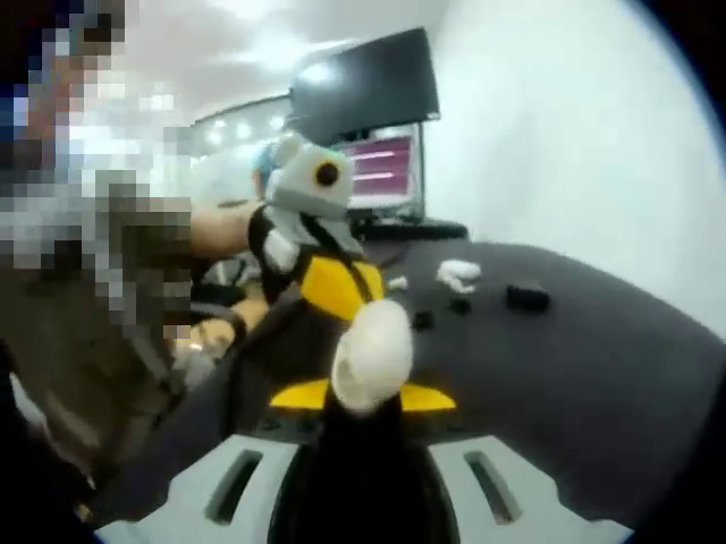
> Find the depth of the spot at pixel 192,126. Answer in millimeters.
Maybe 2274 millimeters.
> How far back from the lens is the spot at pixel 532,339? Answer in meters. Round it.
It's 0.17 meters away.
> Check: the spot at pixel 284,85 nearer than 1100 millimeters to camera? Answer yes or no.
no
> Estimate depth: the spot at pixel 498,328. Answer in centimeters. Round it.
Around 19 centimeters.
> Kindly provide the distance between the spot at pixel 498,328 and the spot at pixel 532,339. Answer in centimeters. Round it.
They're about 4 centimeters apart.
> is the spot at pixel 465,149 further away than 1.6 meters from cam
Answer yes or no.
no
